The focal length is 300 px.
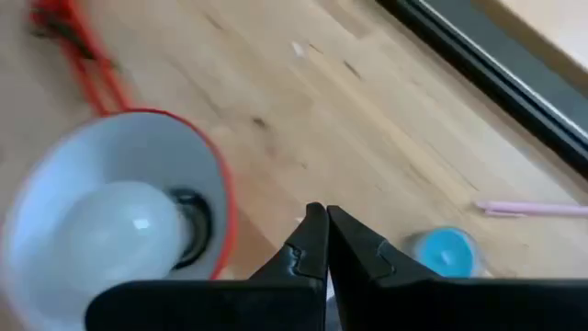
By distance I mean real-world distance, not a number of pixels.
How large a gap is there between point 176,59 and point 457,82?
0.305 m

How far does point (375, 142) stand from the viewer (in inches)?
11.87

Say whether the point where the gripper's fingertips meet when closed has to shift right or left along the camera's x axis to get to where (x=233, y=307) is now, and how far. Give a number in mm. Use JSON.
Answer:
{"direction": "left", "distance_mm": 18}

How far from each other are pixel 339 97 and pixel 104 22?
0.274 m

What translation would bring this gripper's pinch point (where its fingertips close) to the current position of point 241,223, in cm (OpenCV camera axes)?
(-6.4, 3.4, 16.6)

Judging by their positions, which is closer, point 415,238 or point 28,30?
point 415,238

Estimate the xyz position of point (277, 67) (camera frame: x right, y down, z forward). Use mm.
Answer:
(-23, -107, 320)

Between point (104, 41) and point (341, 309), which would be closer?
point (341, 309)

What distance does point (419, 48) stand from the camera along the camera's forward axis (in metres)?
0.334

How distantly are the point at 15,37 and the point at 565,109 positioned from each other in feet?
1.996

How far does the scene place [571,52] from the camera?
0.357m

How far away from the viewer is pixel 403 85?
32.0 cm

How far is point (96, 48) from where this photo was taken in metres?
0.318

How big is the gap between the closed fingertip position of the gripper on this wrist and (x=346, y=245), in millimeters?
34

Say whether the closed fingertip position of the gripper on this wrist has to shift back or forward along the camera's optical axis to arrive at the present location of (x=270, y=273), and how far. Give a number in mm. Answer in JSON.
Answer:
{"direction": "back", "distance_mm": 50}

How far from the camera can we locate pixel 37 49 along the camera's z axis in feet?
1.039

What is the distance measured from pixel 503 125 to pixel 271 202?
25.5 cm

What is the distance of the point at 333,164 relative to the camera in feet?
0.964

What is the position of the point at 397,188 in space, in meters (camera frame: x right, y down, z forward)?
(0.095, 0.020, 0.289)

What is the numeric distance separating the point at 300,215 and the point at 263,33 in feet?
0.671

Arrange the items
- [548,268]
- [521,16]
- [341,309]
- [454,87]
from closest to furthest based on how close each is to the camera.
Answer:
[341,309], [548,268], [454,87], [521,16]

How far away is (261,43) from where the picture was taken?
0.328 metres

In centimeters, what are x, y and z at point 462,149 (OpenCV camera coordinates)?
(16.6, -1.8, 30.3)

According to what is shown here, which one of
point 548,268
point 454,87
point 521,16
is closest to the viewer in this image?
point 548,268

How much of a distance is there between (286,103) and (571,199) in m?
0.298

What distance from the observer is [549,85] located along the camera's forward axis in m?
0.350

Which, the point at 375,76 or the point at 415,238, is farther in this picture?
the point at 375,76
